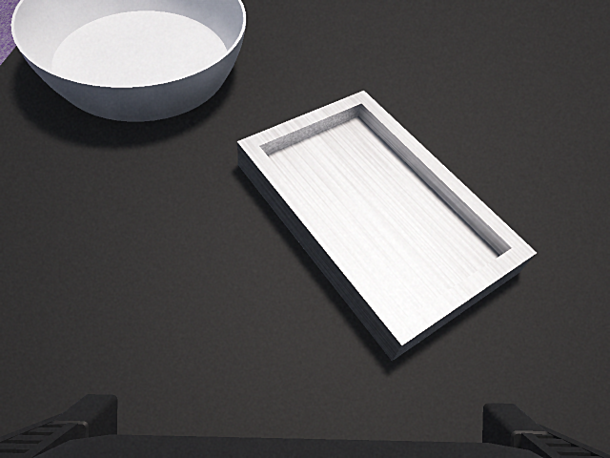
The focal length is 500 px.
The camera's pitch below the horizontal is 54 deg.
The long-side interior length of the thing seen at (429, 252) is 10 centimeters.
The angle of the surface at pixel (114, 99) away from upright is 14 deg.
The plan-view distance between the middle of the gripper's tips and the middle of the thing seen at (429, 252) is 10 centimeters.
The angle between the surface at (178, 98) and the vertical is 19 deg.
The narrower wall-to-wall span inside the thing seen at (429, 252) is 6 centimeters.
